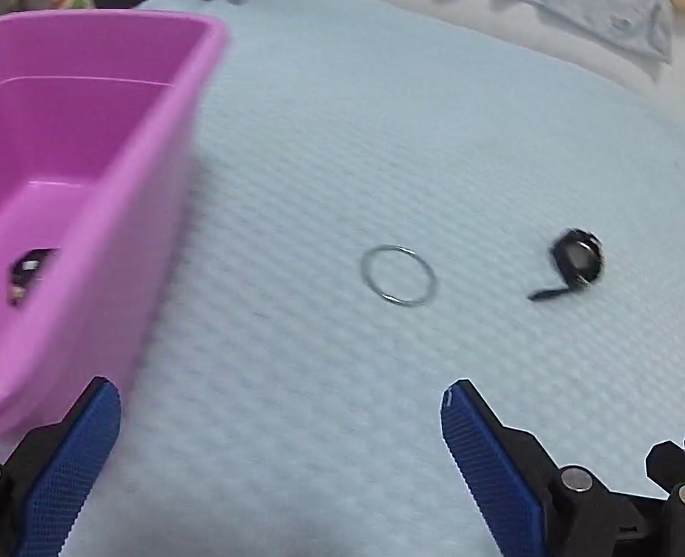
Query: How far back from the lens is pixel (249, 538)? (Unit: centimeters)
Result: 24.8 cm
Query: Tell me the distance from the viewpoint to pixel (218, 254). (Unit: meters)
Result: 0.396 m
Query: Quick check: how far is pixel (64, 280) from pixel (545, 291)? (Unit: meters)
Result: 0.444 m
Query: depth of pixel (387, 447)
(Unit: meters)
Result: 0.314 m
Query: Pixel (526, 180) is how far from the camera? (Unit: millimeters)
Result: 613 mm
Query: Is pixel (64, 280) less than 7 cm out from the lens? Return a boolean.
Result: false
